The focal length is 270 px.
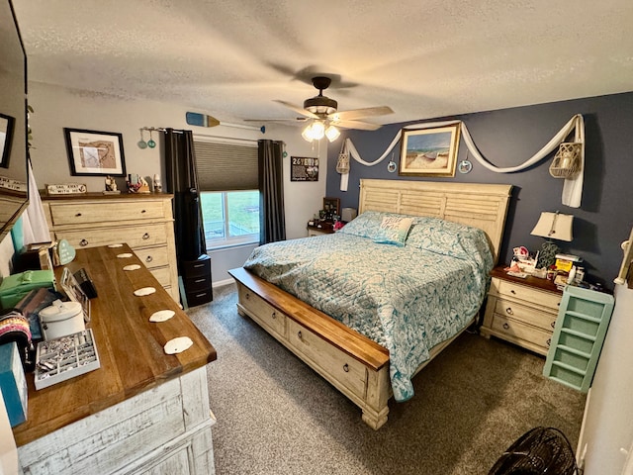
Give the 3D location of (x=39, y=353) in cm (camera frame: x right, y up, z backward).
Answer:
(-81, -34, -80)

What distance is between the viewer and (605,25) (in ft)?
4.16

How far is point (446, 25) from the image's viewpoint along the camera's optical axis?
4.32 feet

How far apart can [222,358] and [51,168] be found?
7.89ft

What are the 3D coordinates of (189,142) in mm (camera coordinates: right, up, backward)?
(-1490, 1119, -3205)

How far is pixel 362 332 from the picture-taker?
1938mm

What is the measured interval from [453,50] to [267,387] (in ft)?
8.45

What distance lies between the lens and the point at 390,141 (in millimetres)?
3906

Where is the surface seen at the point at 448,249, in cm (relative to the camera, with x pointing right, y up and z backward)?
(137, -13, -284)

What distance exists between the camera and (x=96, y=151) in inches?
109

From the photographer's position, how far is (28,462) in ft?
2.13

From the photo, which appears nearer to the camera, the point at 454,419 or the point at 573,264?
the point at 454,419

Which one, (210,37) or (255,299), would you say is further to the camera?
(255,299)

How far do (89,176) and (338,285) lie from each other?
2.73 m

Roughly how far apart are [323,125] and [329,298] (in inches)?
54.8

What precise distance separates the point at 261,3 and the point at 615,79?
2.48 meters

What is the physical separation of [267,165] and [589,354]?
12.7 feet

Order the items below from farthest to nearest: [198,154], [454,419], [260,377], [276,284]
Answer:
[198,154]
[276,284]
[260,377]
[454,419]

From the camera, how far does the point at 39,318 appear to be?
2.78ft

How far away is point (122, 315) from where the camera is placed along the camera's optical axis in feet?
3.63

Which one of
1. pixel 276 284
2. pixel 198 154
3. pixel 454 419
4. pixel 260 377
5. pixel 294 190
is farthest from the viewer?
pixel 294 190

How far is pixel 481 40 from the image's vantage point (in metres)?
1.45

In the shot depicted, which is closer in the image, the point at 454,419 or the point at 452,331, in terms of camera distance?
the point at 454,419
